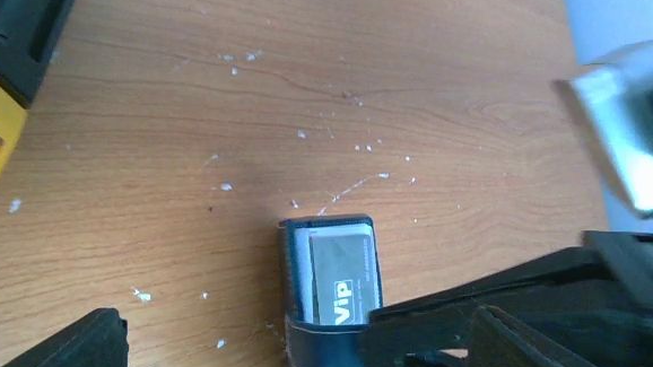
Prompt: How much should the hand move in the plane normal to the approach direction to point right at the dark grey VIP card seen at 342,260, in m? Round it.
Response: 0.03 to the right, 0.08 down

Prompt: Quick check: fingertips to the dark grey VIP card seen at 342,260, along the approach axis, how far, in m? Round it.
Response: 0.14

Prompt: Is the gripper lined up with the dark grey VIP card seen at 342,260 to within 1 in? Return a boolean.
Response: false

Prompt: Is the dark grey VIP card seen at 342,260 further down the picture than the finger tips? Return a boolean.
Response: false

